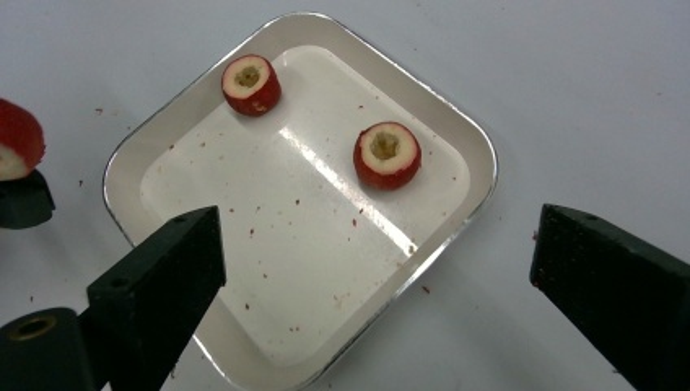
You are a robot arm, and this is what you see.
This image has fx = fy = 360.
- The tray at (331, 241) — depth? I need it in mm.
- Depth: 165 mm.
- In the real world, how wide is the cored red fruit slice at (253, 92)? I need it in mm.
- Just about 28 mm.
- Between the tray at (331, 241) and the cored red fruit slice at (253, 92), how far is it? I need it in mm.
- Around 84 mm, point to point.
